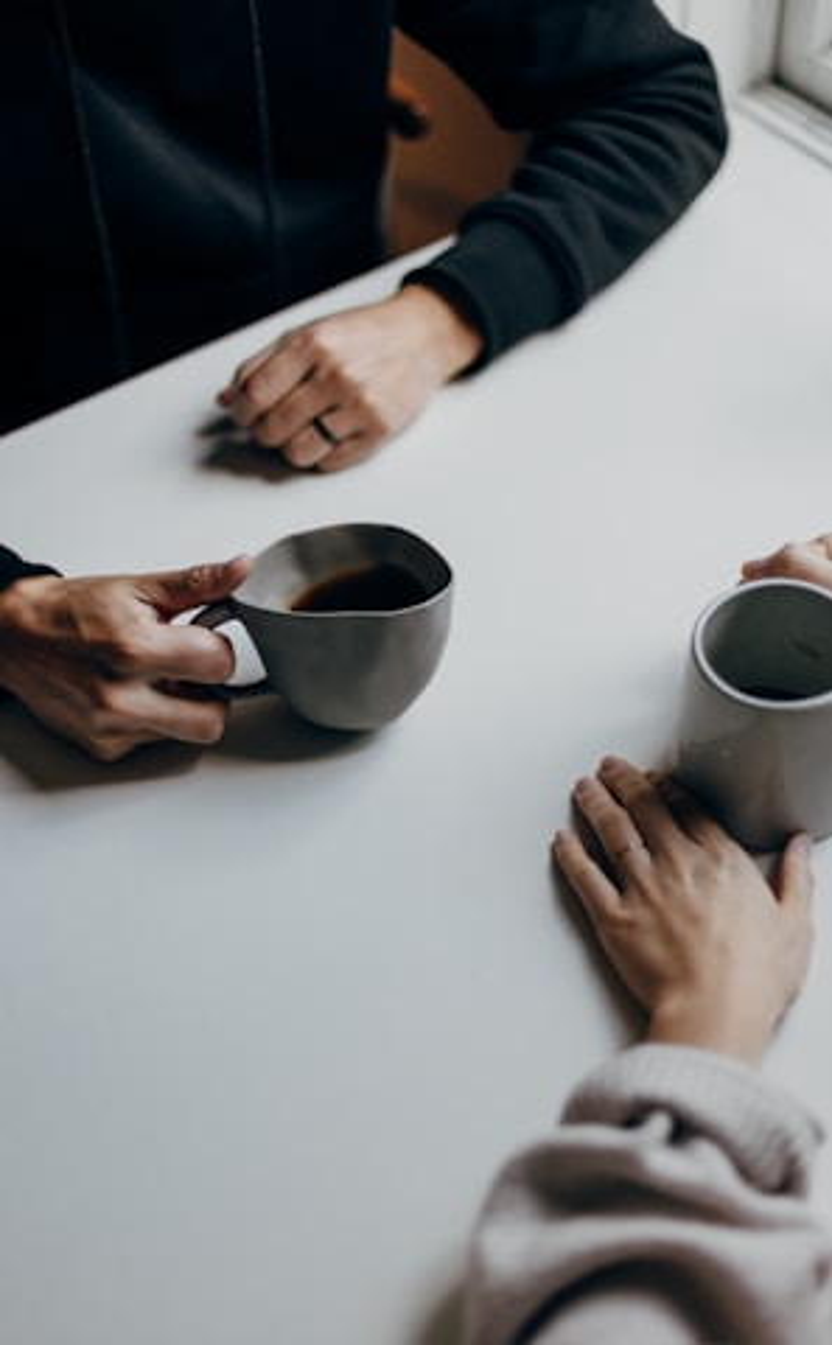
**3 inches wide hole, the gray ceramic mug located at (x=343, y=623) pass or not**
No.

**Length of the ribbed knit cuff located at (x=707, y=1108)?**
3.4 inches.

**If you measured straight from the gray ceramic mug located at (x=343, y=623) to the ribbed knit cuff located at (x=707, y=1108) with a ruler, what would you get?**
11.1 inches.

